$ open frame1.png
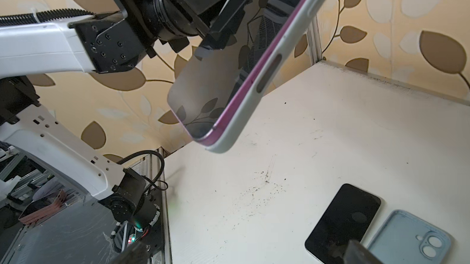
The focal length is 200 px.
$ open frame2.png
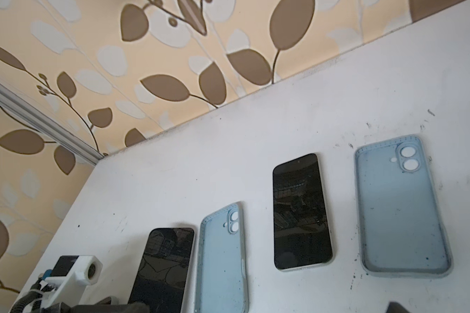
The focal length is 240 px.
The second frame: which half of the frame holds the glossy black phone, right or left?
left
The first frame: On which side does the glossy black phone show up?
right
